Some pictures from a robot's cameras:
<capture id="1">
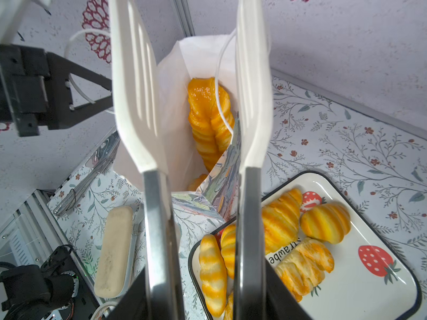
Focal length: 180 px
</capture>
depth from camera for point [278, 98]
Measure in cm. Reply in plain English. 51.3 cm or so.
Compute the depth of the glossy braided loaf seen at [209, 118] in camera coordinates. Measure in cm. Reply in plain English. 35.6 cm or so.
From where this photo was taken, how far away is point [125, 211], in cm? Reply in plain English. Around 42.9 cm.
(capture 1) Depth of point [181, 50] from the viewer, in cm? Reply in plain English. 28.4 cm or so.
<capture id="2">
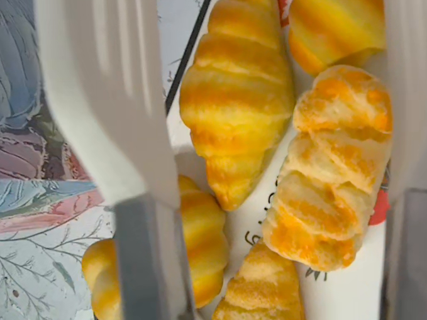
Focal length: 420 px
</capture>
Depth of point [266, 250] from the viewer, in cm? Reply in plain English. 26.2 cm, roughly.
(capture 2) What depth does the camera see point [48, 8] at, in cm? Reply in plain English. Maybe 7.4 cm.
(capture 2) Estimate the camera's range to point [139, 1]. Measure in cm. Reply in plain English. It's roughly 8.9 cm from the lens.
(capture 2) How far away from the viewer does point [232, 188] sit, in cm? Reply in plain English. The depth is 27.8 cm.
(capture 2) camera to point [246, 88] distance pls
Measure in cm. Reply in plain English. Depth: 25.5 cm.
